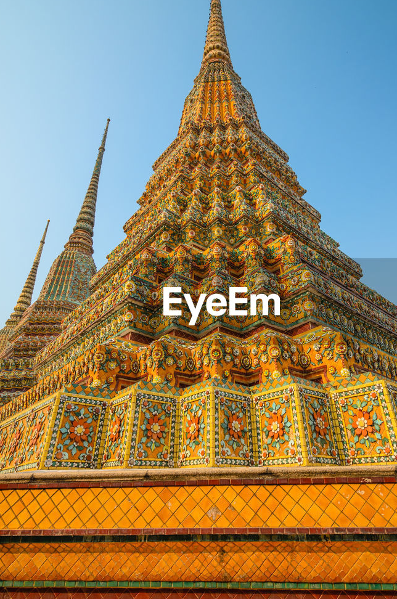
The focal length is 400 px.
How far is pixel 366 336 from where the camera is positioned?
592 cm

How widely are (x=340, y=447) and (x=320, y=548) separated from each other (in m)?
1.15

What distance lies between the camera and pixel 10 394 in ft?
39.1

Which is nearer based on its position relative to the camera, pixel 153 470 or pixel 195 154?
pixel 153 470

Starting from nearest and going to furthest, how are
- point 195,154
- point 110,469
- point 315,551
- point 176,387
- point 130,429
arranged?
point 315,551 < point 110,469 < point 130,429 < point 176,387 < point 195,154

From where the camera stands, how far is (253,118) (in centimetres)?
1300

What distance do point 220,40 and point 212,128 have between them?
25.6ft

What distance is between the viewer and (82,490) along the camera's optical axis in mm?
2790

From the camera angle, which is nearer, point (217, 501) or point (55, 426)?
point (217, 501)

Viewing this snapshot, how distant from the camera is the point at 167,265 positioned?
6.28 m

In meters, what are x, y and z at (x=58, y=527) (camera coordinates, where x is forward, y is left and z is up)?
(2.63, 0.92, -1.50)

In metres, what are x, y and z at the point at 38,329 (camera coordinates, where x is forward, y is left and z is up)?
(14.85, 5.89, -1.10)

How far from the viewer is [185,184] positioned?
8299 millimetres

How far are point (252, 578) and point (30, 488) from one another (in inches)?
63.4

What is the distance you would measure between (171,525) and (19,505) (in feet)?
3.50

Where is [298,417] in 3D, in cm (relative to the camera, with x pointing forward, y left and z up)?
(333, -85, -100)

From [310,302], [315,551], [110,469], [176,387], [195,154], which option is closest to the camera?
[315,551]

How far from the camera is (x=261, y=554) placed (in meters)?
2.42

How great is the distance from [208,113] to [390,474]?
1131 cm

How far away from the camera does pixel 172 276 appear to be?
559 cm

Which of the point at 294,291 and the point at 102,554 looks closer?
the point at 102,554

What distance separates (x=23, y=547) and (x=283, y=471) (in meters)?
1.77

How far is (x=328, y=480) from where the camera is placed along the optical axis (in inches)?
103
